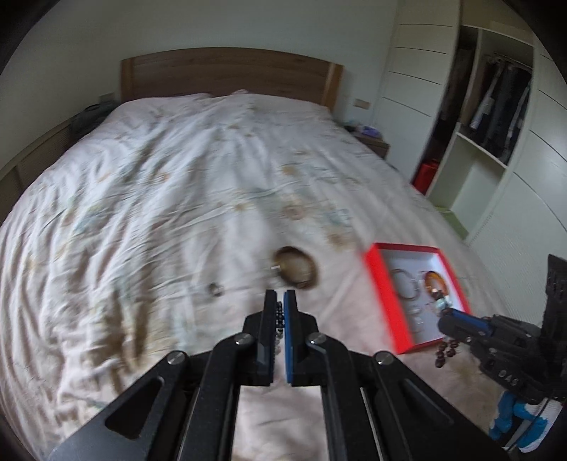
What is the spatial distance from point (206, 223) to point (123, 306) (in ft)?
0.70

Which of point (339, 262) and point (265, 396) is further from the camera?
point (339, 262)

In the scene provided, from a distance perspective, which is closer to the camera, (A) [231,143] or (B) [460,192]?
(A) [231,143]

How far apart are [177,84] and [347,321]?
187.6cm

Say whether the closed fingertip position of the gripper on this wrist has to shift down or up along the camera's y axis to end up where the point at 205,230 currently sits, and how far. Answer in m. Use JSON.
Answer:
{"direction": "up", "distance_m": 0.049}

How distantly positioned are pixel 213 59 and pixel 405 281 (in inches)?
72.35

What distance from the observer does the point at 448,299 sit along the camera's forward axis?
356mm

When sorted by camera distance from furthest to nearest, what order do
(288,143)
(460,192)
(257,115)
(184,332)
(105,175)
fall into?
1. (460,192)
2. (257,115)
3. (288,143)
4. (105,175)
5. (184,332)

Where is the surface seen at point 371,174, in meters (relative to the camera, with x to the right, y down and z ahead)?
(0.329, -0.233, 0.718)

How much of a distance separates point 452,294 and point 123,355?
1.963 feet

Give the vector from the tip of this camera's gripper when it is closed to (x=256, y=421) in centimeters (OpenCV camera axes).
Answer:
(-2.7, 17.1, 5.0)

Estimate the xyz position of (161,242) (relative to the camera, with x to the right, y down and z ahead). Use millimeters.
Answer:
(-201, 7, 330)

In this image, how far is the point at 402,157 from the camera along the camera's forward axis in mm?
1567

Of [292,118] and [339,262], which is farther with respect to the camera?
[292,118]

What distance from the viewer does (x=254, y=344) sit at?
3.15 inches

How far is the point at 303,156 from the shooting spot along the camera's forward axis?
726 mm

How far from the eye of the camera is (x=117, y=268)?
268 millimetres

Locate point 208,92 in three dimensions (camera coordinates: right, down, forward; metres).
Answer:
(-0.569, -1.153, 1.368)

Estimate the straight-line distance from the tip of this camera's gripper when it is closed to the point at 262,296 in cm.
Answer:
18.7

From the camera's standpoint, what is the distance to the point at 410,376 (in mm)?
53

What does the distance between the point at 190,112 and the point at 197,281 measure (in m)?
1.12

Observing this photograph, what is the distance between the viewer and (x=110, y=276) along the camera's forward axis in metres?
0.26

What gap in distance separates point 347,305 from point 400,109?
6.357 feet

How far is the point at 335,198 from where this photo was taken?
1.745ft

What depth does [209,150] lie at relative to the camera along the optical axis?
63.4 centimetres

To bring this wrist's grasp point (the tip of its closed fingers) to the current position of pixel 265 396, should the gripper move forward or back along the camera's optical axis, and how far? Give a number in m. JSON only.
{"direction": "forward", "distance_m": 0.078}

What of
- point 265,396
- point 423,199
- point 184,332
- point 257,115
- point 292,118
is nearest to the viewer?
point 265,396
